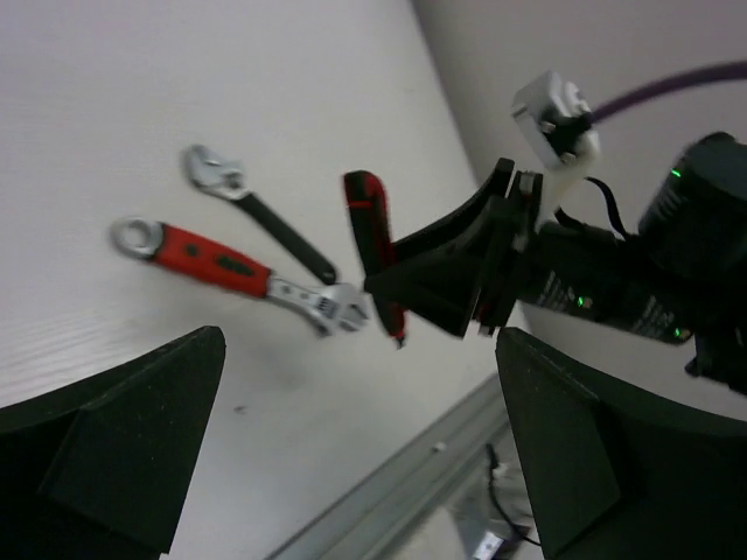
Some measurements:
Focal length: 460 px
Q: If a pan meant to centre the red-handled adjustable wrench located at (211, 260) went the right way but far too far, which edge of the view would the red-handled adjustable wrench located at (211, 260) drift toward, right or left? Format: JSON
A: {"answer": "right"}
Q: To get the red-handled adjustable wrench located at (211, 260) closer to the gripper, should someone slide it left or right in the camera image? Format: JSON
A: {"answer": "right"}
